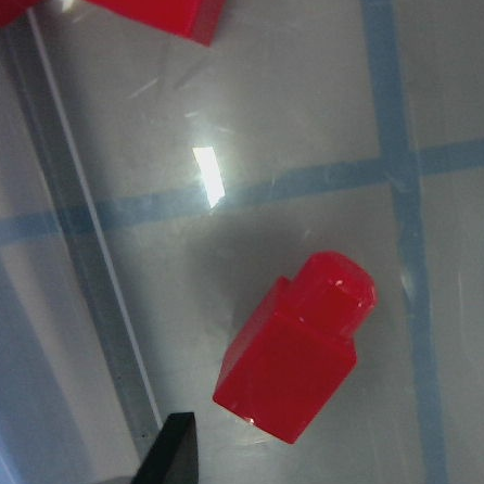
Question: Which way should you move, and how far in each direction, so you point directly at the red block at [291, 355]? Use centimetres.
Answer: To aim the arm at the red block at [291, 355], jog it 1.8 cm left and 2.2 cm up.

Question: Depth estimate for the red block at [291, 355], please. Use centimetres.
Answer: The range from the camera to the red block at [291, 355] is 15.6 cm.

